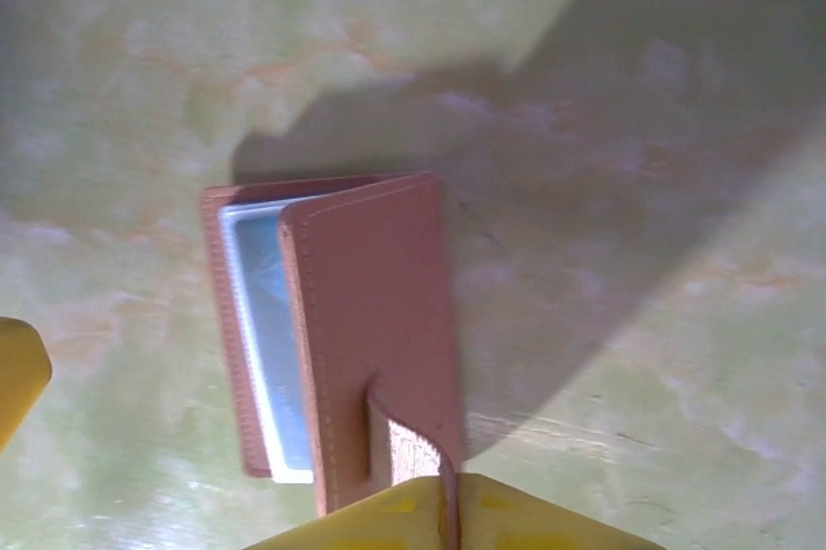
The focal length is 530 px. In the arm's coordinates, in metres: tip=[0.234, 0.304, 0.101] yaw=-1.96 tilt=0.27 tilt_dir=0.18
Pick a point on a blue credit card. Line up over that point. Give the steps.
Blue credit card: at (249, 225)
Going straight down, the gripper lands at: (485, 348)
Offset right in the picture ≈ -0.067 m
Offset up in the picture ≈ 0.045 m
Picture right, in the arm's axes = (cos(yaw), sin(yaw)) = (cos(-1.96), sin(-1.96)) = (-0.379, -0.925)
Picture up, in the arm's axes = (-sin(yaw), cos(yaw)) = (0.925, -0.379)
Move = offset right × picture right + offset up × picture up = -0.067 × (-0.379, -0.925) + 0.045 × (0.925, -0.379) = (0.067, 0.045) m
Target = tip + move = (0.234, 0.304) + (0.067, 0.045) = (0.301, 0.349) m
Distance to move = √(0.067² + 0.045²) = 0.081 m
Lined up before moving (within 0.02 m)? 0.081 ≥ 0.02, so no
